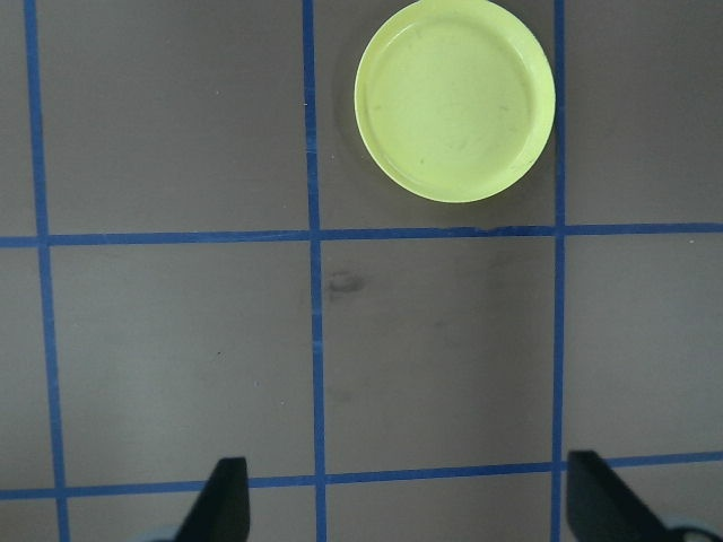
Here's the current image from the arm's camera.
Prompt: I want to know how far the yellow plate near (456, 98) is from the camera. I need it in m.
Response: 0.489 m.

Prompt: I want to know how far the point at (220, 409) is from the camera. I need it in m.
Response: 0.500 m.

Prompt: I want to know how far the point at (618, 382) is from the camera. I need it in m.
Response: 0.531 m.

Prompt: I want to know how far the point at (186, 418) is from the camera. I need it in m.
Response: 0.498 m.

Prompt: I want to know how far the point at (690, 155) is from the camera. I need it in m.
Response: 0.516 m.

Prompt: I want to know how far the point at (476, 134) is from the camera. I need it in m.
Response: 0.492 m.

